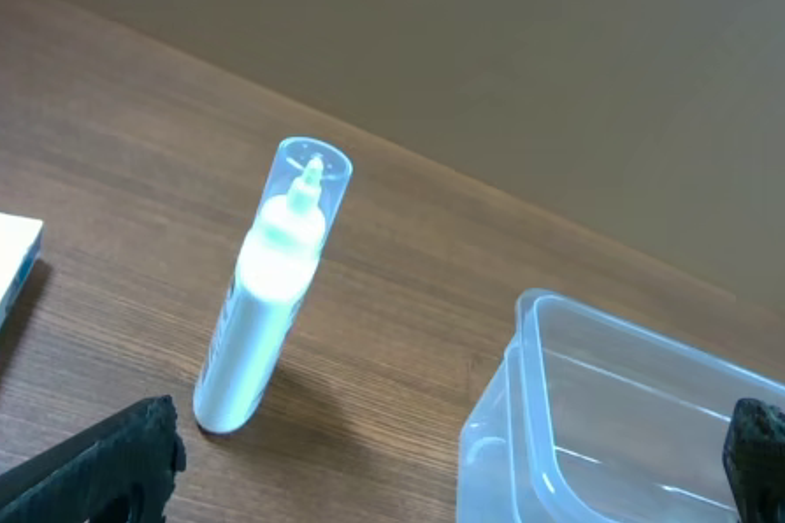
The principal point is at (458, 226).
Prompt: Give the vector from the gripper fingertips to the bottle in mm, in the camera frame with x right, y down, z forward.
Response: (-55, -56, 126)

